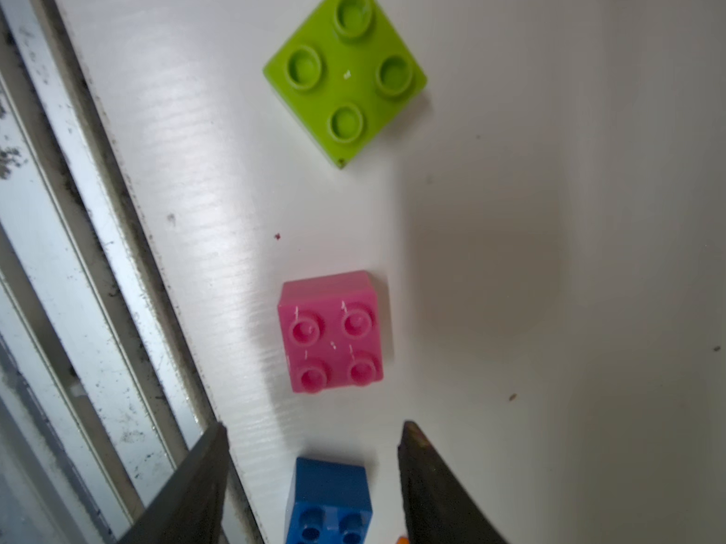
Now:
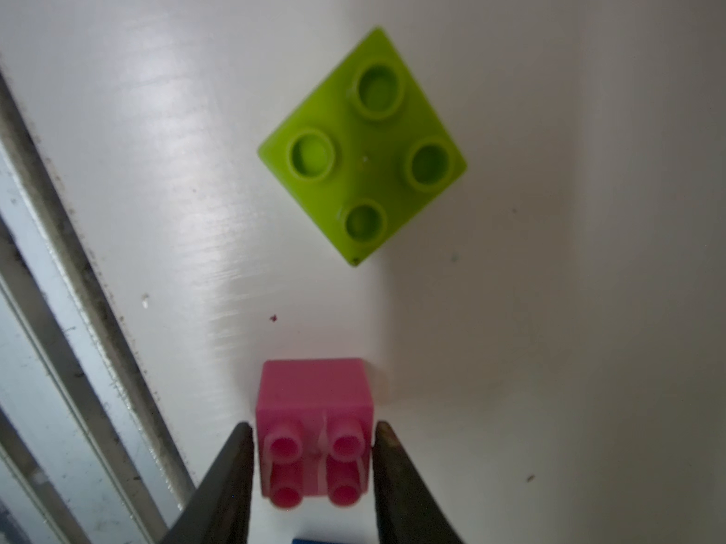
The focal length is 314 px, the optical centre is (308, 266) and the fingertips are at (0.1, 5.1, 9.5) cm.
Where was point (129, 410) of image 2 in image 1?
[155, 320]
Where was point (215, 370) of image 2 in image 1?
[230, 285]
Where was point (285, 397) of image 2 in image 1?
[301, 295]
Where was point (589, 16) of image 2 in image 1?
out of view
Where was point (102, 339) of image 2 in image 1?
[134, 254]
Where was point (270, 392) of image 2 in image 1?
[288, 295]
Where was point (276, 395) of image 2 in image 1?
[293, 296]
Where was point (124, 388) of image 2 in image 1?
[151, 299]
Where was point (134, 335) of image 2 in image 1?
[160, 252]
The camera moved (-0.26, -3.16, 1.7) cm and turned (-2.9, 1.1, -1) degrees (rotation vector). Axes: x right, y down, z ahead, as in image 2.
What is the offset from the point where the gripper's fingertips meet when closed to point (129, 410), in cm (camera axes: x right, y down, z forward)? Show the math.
Match in image 1: (155, 320)
Lens distortion: small
Without the rotation = (155, 320) rotated by (2.9, -1.1, 1) degrees = (148, 301)
Disparity in y = 301 − 410 = -109 px
Pixels from centre = 301 − 266 = 35 px
Depth = (focal length × move down − pixels from centre × move ahead) / disparity = (314 × (-3.16) − 35 × 1.7) / (-109) = (-992.24 − 59.5) / (-109) = -1051.74 / (-109) = 9.6 cm
Right of the camera ≈ -5.5 cm
Down from the camera ≈ 4.1 cm
From the fingertips = (right, down, depth) − fingertips = (-5.5, 4.1, 9.6) − (0.1, 5.1, 9.5) = (-5.6, -1.0, 0.1) cm
Is that point where the fingertips would close? no
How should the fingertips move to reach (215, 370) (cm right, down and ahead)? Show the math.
Match in image 1: (230, 285)
Lens distortion: small
Without the rotation = (230, 285) rotated by (2.9, -1.1, 1) degrees = (224, 268)
Disparity in y = 268 − 370 = -102 px
Pixels from centre = 268 − 266 = 2 px
Depth = (focal length × move down − pixels from centre × move ahead) / disparity = (314 × (-3.16) − 2 × 1.7) / (-102) = (-992.24 − 3.4) / (-102) = -995.64 / (-102) = 9.8 cm
Right of the camera ≈ -2.9 cm
Down from the camera ≈ 3.0 cm
From the fingertips = (right, down, depth) − fingertips = (-2.9, 3.0, 9.8) − (0.1, 5.1, 9.5) = (-3.0, -2.1, 0.3) cm
Is that point where the fingertips would close? maybe
